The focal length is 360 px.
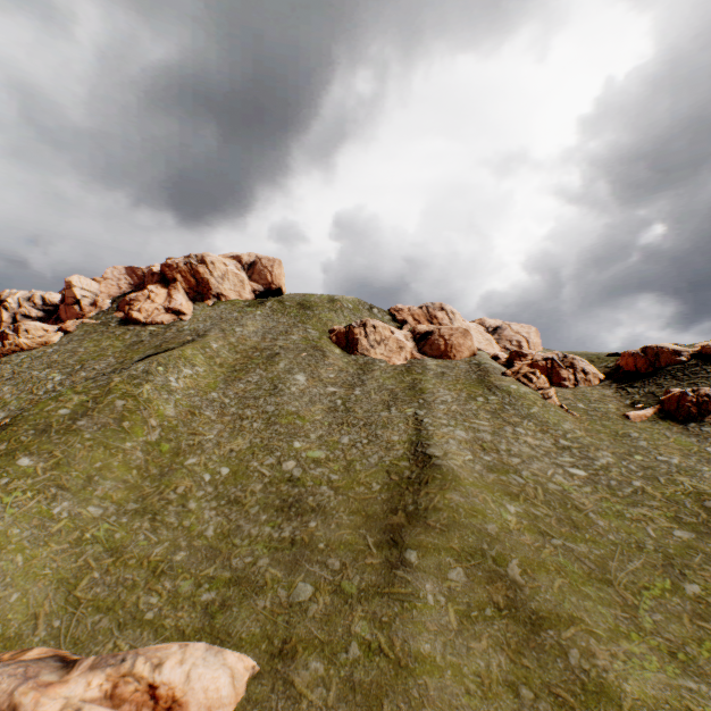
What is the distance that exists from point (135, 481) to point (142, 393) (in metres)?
12.4

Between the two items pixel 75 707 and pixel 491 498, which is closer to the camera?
pixel 75 707

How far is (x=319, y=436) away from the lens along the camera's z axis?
3697 cm

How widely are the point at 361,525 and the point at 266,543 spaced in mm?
6535

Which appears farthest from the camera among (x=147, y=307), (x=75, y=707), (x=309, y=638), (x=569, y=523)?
(x=147, y=307)

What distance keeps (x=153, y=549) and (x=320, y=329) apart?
162ft

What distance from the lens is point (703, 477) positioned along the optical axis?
28.6m

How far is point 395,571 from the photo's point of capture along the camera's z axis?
20.8 m

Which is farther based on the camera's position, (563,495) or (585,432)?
(585,432)

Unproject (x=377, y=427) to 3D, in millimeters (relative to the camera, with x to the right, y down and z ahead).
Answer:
(2314, 7631, 38131)

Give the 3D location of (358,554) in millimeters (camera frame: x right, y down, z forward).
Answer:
(169, 12422, 22500)

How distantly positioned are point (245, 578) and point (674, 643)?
21956 millimetres

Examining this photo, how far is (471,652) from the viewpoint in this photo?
16.7 meters

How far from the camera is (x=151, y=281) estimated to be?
76356 millimetres

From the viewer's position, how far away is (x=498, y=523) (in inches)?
940

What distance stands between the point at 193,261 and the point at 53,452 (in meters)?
55.5

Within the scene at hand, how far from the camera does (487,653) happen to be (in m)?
16.7

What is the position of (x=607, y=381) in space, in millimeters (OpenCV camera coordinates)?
(36257, 3758, 52392)

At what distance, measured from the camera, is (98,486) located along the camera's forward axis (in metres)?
27.9

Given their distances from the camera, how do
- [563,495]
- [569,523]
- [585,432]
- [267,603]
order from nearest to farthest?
[267,603] → [569,523] → [563,495] → [585,432]

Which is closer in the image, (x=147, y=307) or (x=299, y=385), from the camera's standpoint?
(x=299, y=385)

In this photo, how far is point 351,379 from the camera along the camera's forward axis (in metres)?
50.3

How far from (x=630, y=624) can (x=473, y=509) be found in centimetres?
934
